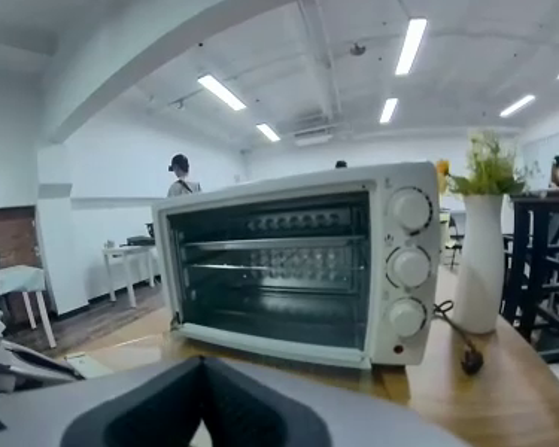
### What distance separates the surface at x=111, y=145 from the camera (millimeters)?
The depth is 2570 millimeters.

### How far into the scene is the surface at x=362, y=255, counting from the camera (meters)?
About 0.310 meters from the camera.

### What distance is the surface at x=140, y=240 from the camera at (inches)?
Its depth is about 100.8 inches.

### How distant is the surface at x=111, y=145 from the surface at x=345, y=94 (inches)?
182.9 inches

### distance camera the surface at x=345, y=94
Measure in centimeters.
I'd estimate 470.2 centimeters.

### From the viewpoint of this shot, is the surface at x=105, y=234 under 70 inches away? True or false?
false

